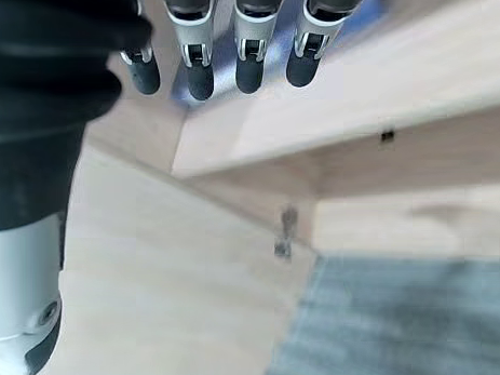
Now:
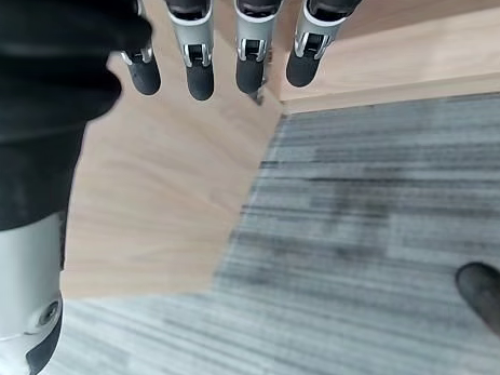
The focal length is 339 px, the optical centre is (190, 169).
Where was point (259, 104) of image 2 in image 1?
[291, 249]
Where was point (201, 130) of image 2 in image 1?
[227, 281]
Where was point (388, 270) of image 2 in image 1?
out of view
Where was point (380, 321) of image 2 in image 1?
out of view
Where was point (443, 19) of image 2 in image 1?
[467, 185]
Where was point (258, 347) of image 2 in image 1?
out of view
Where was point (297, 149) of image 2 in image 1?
[335, 293]
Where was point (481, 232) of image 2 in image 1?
out of view
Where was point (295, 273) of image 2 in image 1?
out of view
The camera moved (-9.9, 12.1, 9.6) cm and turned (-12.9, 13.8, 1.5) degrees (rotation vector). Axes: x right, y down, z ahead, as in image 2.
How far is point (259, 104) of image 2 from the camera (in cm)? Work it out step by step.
In image 1: (291, 249)
Lens distortion: small
Without the rotation = (291, 249) rotated by (12.9, -13.8, -1.5) degrees = (206, 168)
Parallax in y = 168 - 104 = 64 px
Pixels from centre = 168 - 169 = -1 px
Depth = (focal length * move down - pixels from centre * move ahead) / parallax = (339 * 12.1 - (-1) * 9.6) / 64 = (4101.9 - (-9.6)) / 64 = 4111.5 / 64 = 64.2 cm
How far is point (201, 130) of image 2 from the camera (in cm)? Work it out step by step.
In image 1: (227, 281)
Lens distortion: small
Without the rotation = (227, 281) rotated by (12.9, -13.8, -1.5) degrees = (147, 201)
Parallax in y = 201 - 130 = 71 px
Pixels from centre = 201 - 169 = 32 px
Depth = (focal length * move down - pixels from centre * move ahead) / parallax = (339 * 12.1 - 32 * 9.6) / 71 = (4101.9 - 307.2) / 71 = 3794.7 / 71 = 53.4 cm
